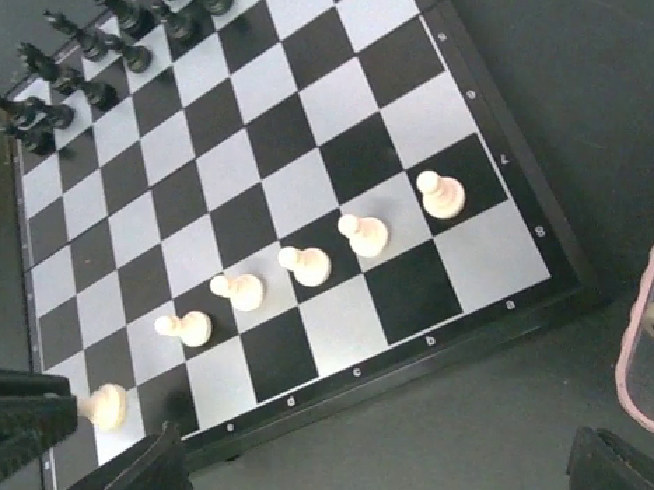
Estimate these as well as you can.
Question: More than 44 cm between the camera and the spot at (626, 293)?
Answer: no

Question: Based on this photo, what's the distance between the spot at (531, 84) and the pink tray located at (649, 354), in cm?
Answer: 11.4

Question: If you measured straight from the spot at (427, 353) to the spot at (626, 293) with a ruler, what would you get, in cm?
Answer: 7.3

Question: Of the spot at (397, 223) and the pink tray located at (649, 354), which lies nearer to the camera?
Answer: pink tray located at (649, 354)

